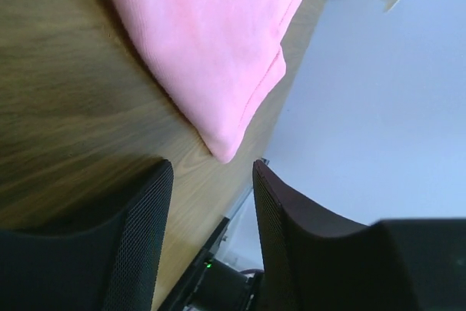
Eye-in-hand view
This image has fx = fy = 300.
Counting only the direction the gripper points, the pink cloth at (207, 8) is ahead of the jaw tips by 2.4cm.
